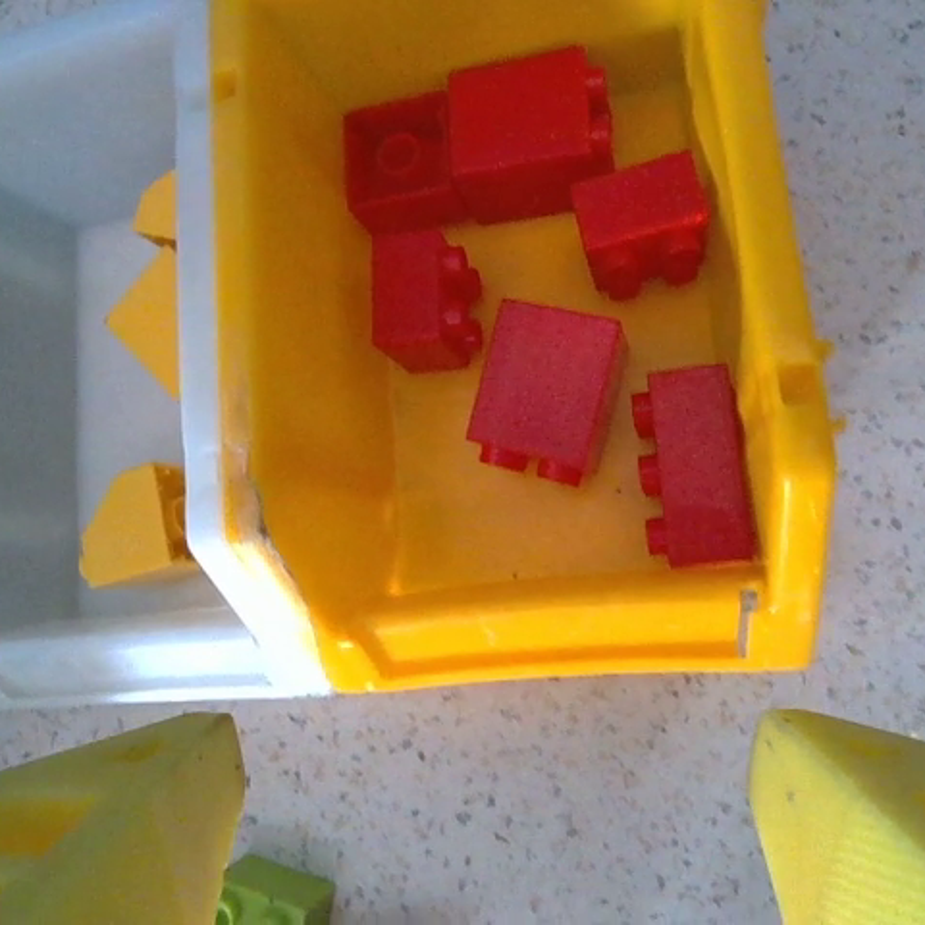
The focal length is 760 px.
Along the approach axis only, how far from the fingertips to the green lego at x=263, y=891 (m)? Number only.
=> 0.072
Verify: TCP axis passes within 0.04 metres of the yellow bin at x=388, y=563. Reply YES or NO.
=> NO
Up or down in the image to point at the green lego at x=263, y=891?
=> down
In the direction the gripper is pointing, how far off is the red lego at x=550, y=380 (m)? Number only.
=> 0.115
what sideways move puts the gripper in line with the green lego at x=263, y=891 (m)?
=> left 0.065
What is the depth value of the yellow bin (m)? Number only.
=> 0.219
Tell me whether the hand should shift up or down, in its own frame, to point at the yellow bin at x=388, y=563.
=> down
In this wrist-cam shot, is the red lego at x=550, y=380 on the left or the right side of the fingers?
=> right
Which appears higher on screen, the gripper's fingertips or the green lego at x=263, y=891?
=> the gripper's fingertips
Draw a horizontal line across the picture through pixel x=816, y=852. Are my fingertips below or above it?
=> above
